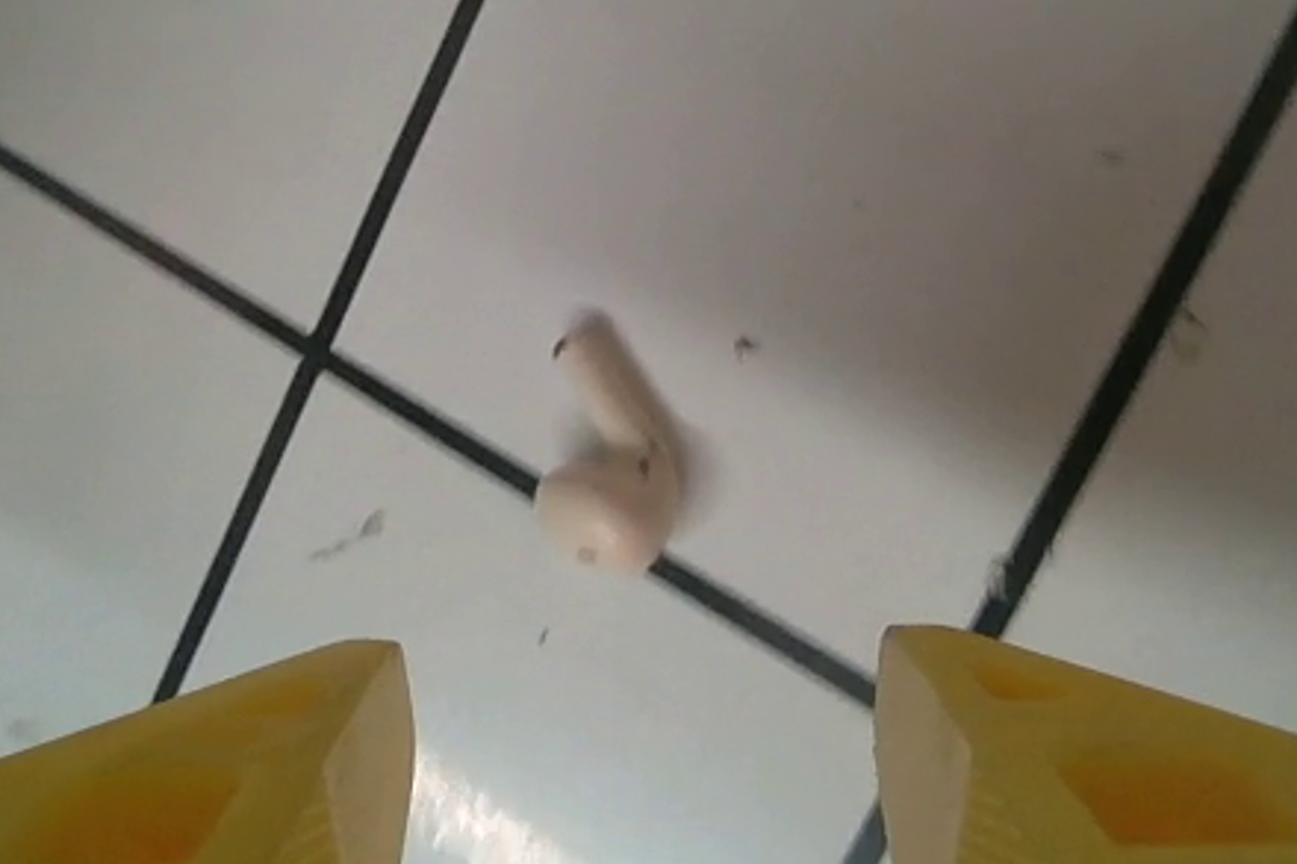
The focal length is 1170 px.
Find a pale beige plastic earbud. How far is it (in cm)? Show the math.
Pixel: (608, 505)
Opposite edges: (600, 563), (627, 349)
Span in the image = sqrt((627 - 600)^2 + (563 - 349)^2) = 216 px
Physical span: about 2.8 cm
Depth = focal length * physical span / span in the image = 1170 * 2.8 / 216 = 15.2 cm
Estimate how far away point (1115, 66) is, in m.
0.137
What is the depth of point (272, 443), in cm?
17.6
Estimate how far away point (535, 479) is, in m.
0.161
